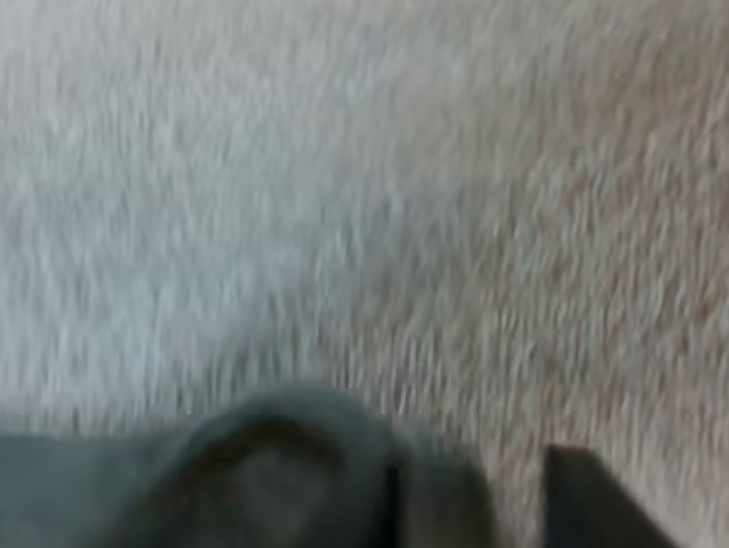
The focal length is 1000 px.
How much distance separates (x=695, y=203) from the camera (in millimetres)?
238

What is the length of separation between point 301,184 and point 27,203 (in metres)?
0.081

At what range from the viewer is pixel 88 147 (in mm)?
285

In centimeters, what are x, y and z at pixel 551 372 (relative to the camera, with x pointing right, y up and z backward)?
(4.6, -2.4, -24.4)

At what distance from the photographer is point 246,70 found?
274mm

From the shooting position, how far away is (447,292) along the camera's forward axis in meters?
0.253

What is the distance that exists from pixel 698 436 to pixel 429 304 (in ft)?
0.237

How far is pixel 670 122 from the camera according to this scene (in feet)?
0.793

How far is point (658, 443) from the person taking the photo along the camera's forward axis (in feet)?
0.774

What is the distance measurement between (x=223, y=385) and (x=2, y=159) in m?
0.093

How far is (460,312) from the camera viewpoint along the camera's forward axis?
0.827 feet

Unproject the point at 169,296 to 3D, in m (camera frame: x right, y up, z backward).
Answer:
(-0.053, -0.006, -0.275)

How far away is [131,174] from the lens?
28.1cm

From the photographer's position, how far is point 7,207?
11.44 inches

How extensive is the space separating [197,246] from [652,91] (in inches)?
4.91

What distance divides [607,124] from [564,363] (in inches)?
2.35

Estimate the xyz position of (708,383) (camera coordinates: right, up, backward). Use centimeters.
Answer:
(8.1, -2.6, -23.4)

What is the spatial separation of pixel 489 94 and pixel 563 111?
0.019 m
